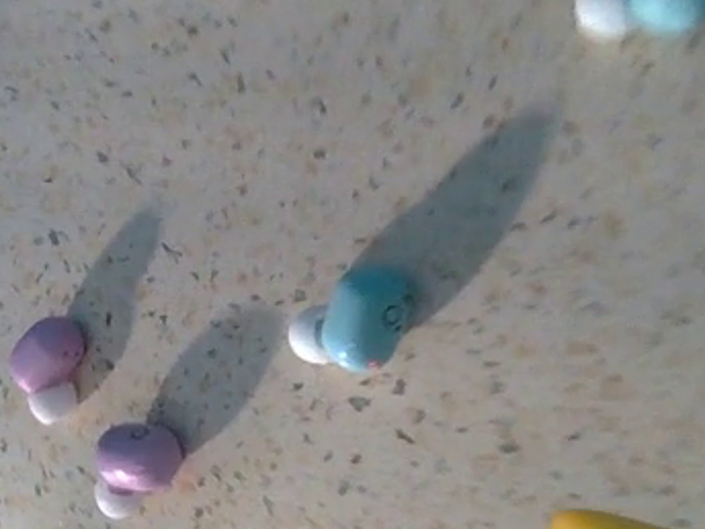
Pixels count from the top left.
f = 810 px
At full length, the tiny purple earbud at pixel (48, 351) measures close to 2.6cm.
From the lens, the tiny purple earbud at pixel (48, 351) is about 20.0cm away.
The width across the tiny purple earbud at pixel (48, 351) works out to 1.5cm.
